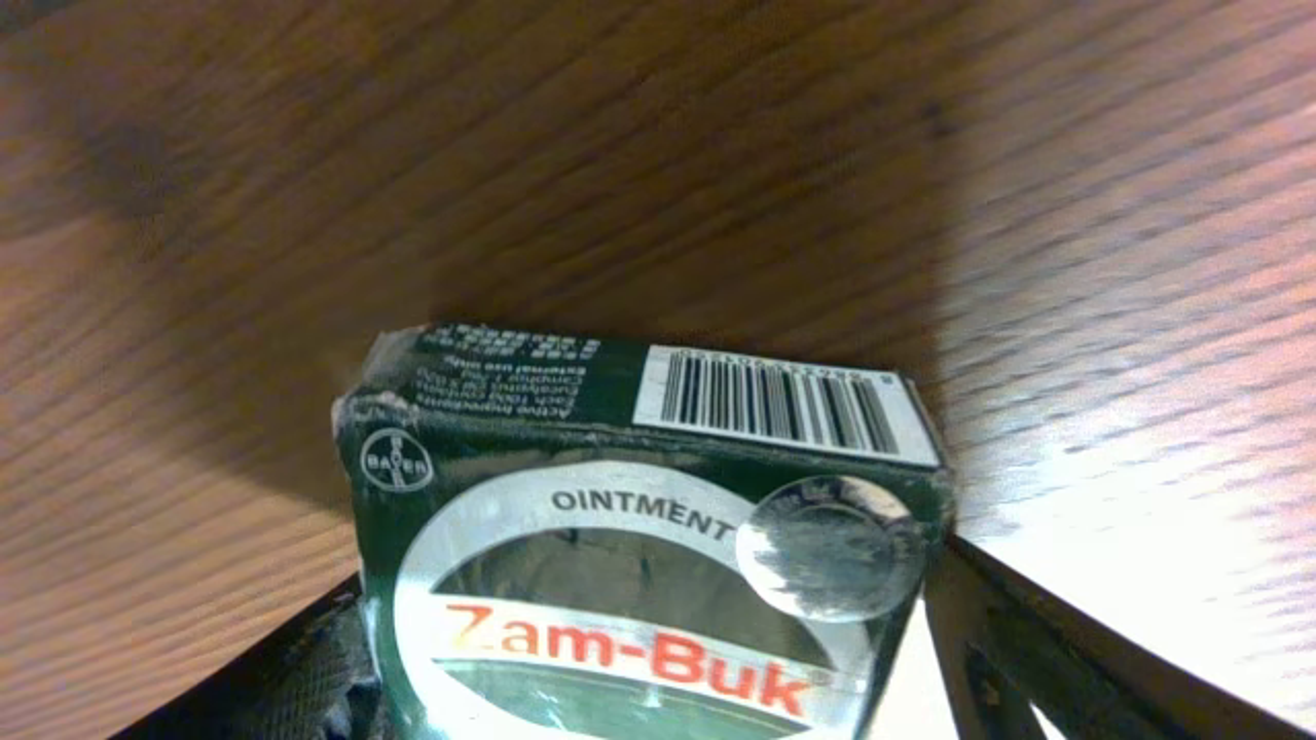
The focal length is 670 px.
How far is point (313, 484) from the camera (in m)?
0.105
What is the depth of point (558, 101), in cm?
7.6
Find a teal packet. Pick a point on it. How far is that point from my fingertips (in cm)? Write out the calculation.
Where the fingertips would meet: pixel (650, 612), depth ≈ 9.5 cm
Teal packet: pixel (654, 512), depth ≈ 6.9 cm
Forward = object depth - fingertip depth = 6.9 - 9.5 = -2.6 cm
Right of the fingertips ≈ 0.1 cm
Down from the fingertips ≈ -2.0 cm
Total distance = √(forward² + right² + down²) = √((-2.6)² + 0.1² + (-2.0)²) = 3.3 cm
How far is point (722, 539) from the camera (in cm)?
7.0
